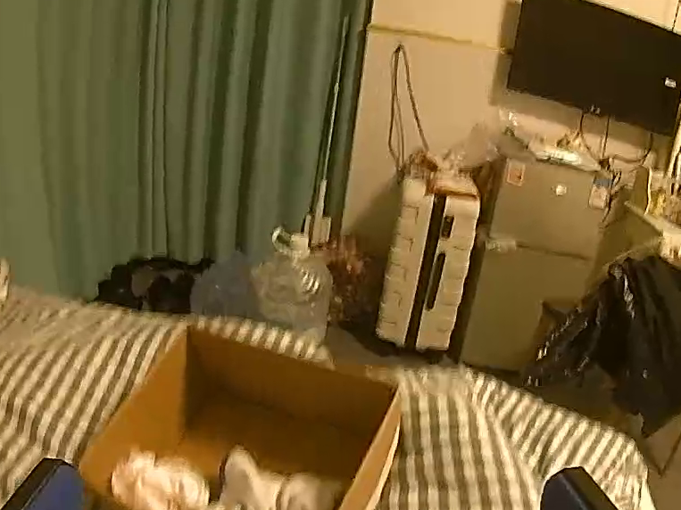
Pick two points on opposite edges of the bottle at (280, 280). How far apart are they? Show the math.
Physical size: about 26.8 cm
Edges: (252, 274), (331, 292)
Apparent size = sqrt((331 - 252)^2 + (292 - 274)^2) = 81 px
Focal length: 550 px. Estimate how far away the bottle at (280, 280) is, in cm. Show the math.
Distance = focal length * physical size / apparent size = 550 * 26.8 / 81 = 182.0 cm
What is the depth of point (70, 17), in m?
1.516
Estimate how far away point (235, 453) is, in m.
0.493
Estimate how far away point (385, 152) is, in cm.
214.7
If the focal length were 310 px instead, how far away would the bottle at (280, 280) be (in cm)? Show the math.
Distance = focal length * physical size / apparent size = 310 * 26.8 / 81 = 102.6 cm
